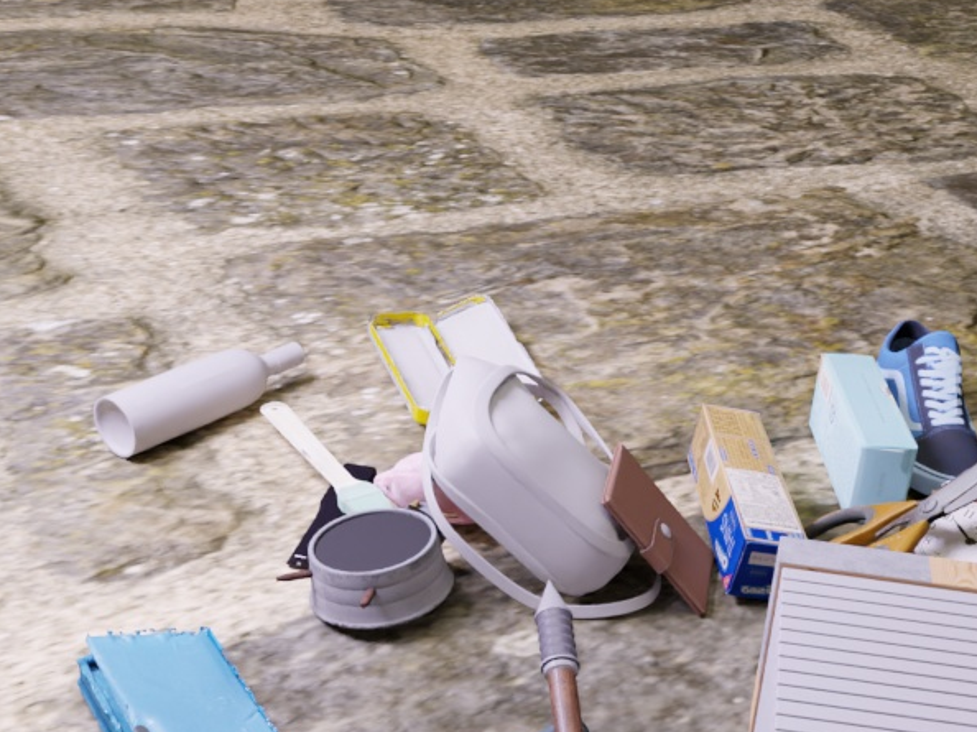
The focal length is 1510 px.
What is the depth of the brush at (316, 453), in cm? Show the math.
Edges: (262, 406), (376, 511)
Physical span across the view ≈ 12.4 cm
Span in the image = √((376 − 262)² + (511 − 406)²) = 155 px
Depth = focal length × physical span / span in the image = 1510 × 12.4 / 155 = 120.8 cm
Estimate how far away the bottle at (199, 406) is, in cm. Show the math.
Edges: (99, 435), (303, 348)
Physical span across the view ≈ 18.9 cm
Span in the image = √((303 − 99)² + (435 − 348)²) = 222 px
Depth = focal length × physical span / span in the image = 1510 × 18.9 / 222 = 128.6 cm
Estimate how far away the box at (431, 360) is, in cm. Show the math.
Edges: (390, 373), (505, 318)
Physical span across the view ≈ 11.8 cm
Span in the image = √((505 − 390)² + (373 − 318)²) = 127 px
Depth = focal length × physical span / span in the image = 1510 × 11.8 / 127 = 140.3 cm
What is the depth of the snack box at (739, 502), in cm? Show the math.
Edges: (706, 405), (765, 599)
Physical span across the view ≈ 16.3 cm
Span in the image = √((765 − 706)² + (599 − 405)²) = 203 px
Depth = focal length × physical span / span in the image = 1510 × 16.3 / 203 = 121.2 cm
